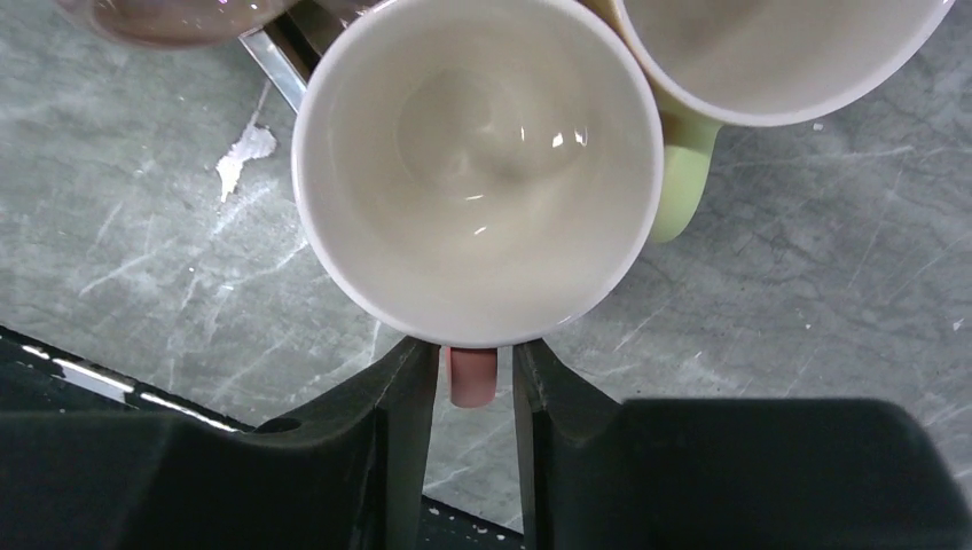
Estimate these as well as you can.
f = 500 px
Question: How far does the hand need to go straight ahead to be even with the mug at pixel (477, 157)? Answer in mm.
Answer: 58

